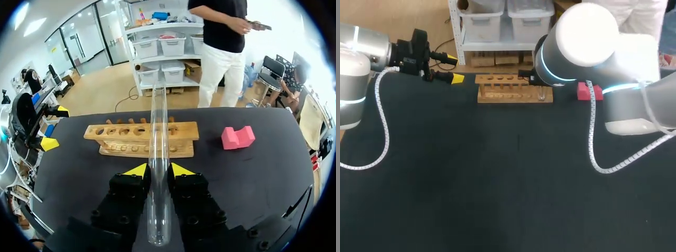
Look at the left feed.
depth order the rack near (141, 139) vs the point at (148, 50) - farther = point at (148, 50)
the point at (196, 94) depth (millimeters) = 1574
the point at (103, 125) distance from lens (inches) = 8.6
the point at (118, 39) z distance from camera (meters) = 2.249
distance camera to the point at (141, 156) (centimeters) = 25.5
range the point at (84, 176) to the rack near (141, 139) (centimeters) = 21.4
